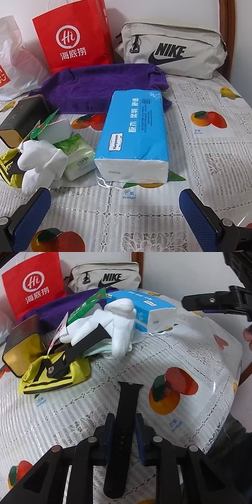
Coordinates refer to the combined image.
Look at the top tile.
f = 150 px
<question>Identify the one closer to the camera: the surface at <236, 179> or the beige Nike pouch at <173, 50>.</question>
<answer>the surface at <236, 179></answer>
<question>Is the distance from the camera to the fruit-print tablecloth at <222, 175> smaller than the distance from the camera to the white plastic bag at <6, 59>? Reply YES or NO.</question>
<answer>YES</answer>
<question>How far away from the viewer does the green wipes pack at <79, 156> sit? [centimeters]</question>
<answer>20.8 centimeters</answer>
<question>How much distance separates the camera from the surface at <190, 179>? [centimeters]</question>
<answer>19.0 centimeters</answer>
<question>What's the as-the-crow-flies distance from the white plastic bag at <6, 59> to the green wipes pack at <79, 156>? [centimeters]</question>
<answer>44.8 centimeters</answer>
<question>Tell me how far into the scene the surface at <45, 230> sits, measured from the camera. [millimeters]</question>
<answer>146 millimeters</answer>
